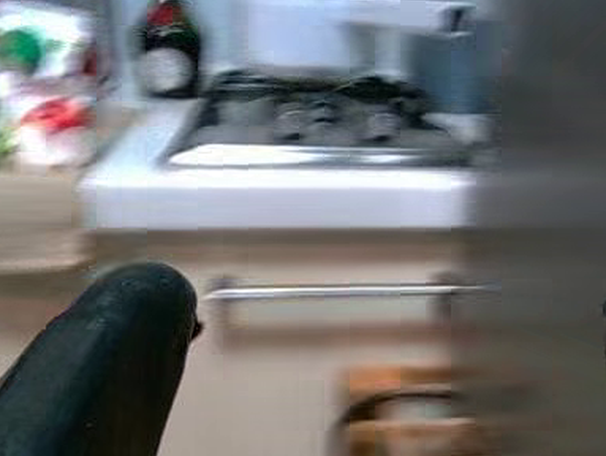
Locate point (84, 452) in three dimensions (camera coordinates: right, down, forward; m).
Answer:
(-0.022, 0.022, 0.064)

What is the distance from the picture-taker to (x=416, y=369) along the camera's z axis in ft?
1.91

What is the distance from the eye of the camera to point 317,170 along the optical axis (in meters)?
0.56

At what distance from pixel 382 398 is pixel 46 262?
0.981 ft

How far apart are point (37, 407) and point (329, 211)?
18.42 inches

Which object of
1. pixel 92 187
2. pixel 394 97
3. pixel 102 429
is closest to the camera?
pixel 102 429

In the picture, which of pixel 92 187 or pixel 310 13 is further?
pixel 310 13

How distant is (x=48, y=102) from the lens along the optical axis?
0.52 metres

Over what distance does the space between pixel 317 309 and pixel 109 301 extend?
19.28 inches

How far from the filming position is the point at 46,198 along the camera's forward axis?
496 millimetres

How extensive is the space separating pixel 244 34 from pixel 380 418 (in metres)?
0.56

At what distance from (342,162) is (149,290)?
1.624ft

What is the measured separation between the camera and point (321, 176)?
0.55 metres

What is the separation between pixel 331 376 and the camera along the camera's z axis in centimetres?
58.8

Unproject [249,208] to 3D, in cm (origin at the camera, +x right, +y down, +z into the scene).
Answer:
(-4.3, -1.6, 52.1)

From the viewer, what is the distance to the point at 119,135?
0.65 metres

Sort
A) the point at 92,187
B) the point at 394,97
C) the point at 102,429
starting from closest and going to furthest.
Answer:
the point at 102,429 → the point at 92,187 → the point at 394,97

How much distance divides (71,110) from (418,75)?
517 millimetres

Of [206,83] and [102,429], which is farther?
[206,83]

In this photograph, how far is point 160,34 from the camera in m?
0.88

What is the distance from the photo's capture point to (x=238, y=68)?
0.89m

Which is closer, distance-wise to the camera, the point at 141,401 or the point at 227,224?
the point at 141,401

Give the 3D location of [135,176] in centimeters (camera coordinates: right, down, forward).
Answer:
(-13.3, -4.1, 52.1)
